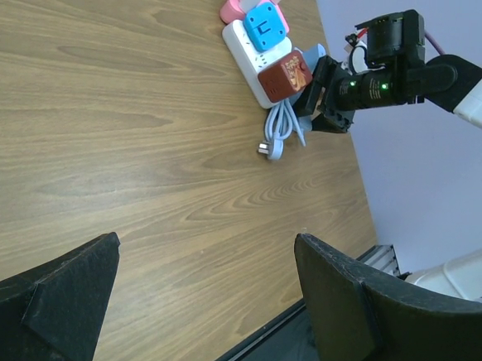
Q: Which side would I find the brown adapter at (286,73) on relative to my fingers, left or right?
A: Right for the brown adapter at (286,73).
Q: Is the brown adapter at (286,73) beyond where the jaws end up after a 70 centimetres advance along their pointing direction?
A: Nope.
